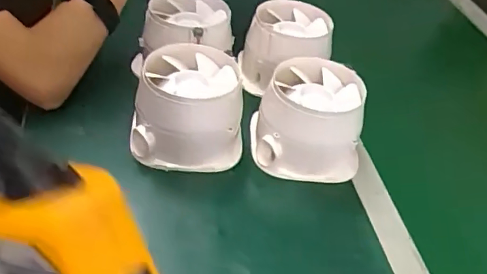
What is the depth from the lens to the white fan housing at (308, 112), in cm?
61.5
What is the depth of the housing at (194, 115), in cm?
60.6
